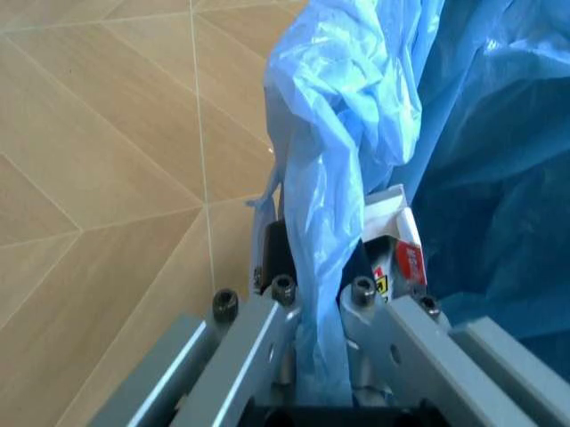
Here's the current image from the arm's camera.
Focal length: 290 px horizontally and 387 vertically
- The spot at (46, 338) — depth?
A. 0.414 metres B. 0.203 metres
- A
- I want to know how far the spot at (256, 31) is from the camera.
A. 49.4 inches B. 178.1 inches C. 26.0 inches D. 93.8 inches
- C
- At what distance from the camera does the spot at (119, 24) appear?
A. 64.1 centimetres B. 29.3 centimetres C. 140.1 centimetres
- A
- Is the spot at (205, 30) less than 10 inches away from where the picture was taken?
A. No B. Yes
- A
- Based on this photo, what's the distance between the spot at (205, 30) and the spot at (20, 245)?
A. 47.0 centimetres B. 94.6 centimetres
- A
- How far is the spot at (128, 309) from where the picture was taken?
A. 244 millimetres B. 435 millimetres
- B
